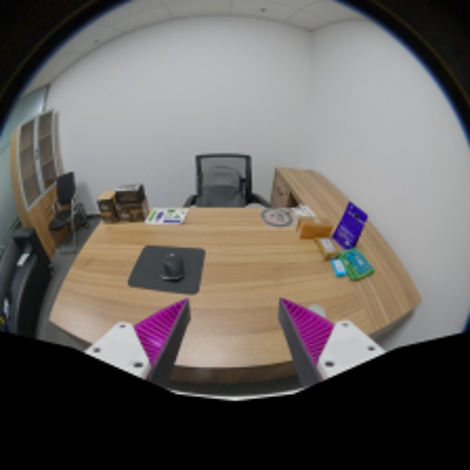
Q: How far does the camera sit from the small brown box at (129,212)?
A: 77.5 centimetres
